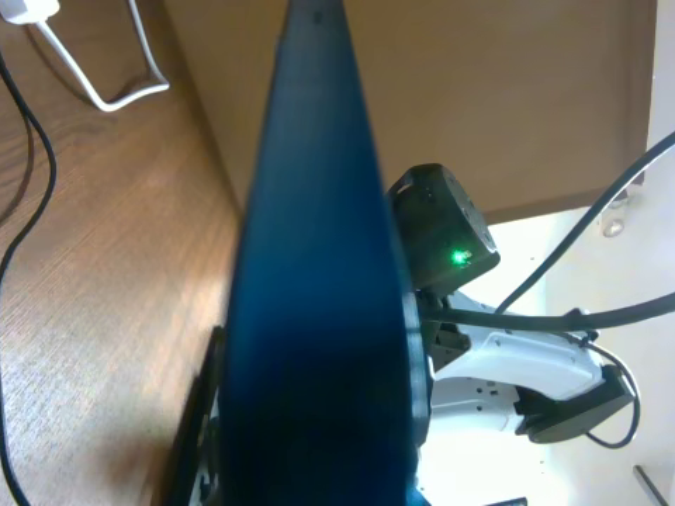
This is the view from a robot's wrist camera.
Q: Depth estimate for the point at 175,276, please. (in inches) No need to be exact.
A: 22
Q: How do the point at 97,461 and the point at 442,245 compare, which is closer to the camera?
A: point at 442,245
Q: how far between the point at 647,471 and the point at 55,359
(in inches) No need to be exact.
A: 179
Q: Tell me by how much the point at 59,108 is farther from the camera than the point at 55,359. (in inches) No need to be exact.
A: 3
